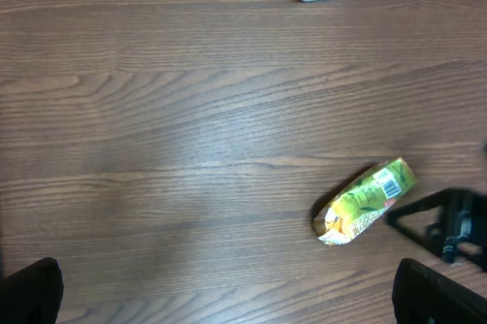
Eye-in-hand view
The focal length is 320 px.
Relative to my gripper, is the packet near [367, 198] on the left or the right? Right.
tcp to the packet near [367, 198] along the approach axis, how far 26.3 centimetres.
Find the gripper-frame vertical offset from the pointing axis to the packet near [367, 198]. 13.8 centimetres down.
